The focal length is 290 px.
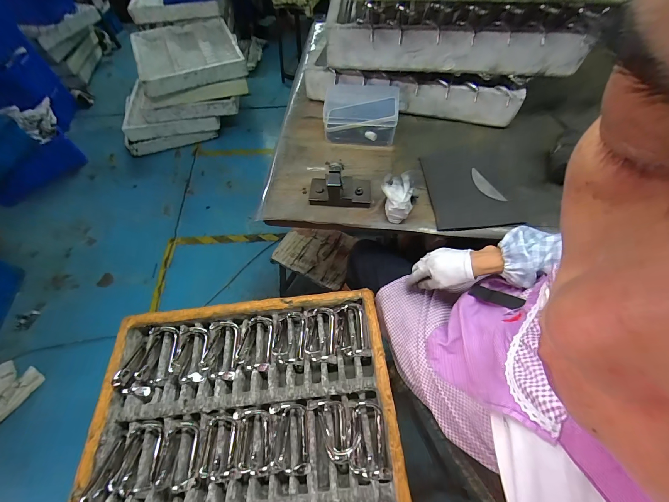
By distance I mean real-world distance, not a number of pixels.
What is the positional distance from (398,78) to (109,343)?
1609 mm

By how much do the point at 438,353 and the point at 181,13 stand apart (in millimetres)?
2499

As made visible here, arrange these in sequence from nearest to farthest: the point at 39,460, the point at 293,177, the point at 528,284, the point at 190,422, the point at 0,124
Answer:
the point at 528,284 < the point at 190,422 < the point at 293,177 < the point at 39,460 < the point at 0,124

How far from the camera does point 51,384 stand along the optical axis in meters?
1.230

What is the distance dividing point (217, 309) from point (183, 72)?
1554 millimetres

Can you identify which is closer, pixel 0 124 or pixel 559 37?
pixel 559 37

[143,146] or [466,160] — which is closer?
[466,160]

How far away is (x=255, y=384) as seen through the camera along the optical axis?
55.5 cm

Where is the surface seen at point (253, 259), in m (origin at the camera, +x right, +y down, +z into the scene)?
(-0.413, 0.045, 1.466)

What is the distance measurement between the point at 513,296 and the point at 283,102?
2.494 meters

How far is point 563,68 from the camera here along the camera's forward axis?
0.640 m

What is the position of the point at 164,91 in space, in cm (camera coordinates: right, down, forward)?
(-97.5, -91.2, 165.1)

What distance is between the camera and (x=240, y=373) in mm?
577

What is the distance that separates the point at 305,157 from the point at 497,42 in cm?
46.7

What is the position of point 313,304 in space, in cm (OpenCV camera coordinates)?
(-4.8, 12.0, 64.3)

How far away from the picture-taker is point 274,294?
59.71 inches

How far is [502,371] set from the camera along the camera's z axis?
0.934ft

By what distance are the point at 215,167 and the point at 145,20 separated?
111.4cm

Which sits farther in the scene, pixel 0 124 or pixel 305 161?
pixel 0 124

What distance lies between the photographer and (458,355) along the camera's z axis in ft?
1.607

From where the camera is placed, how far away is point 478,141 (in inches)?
29.66

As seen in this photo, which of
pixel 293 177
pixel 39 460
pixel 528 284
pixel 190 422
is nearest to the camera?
pixel 528 284

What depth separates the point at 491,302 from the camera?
18.59 inches
